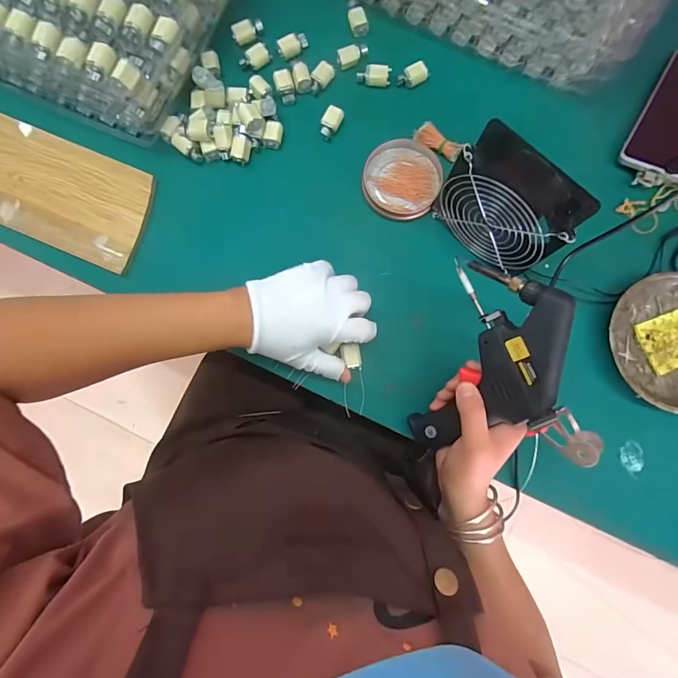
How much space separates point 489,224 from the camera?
374 millimetres

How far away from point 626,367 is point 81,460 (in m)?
1.238

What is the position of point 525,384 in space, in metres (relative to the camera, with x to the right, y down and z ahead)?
(0.153, 0.037, 0.315)

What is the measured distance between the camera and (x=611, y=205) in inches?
17.39

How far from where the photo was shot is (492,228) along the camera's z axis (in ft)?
1.231

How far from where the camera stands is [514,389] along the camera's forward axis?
32.1 cm

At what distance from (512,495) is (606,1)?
489 mm

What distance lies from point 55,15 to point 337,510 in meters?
0.568

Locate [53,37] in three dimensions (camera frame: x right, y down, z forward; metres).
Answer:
(-0.286, -0.302, 0.384)

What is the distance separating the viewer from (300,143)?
45.0 cm

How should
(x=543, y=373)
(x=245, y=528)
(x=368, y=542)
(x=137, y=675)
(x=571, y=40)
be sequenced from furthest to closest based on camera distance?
1. (x=571, y=40)
2. (x=543, y=373)
3. (x=368, y=542)
4. (x=245, y=528)
5. (x=137, y=675)

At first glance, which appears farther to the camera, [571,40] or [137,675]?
[571,40]

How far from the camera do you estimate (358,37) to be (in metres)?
0.463

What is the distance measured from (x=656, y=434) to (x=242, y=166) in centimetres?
53.5

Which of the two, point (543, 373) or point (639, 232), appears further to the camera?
point (639, 232)

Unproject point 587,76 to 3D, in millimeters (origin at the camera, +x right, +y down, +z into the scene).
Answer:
(278, -292, 428)

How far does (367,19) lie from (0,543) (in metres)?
0.590

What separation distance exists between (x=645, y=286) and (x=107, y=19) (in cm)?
62.8

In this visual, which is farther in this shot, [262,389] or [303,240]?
[262,389]

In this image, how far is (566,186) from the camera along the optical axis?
0.324 m

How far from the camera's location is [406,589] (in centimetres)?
26.1

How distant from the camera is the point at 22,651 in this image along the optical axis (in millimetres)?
155

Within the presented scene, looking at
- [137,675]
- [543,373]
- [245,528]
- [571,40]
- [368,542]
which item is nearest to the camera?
[137,675]
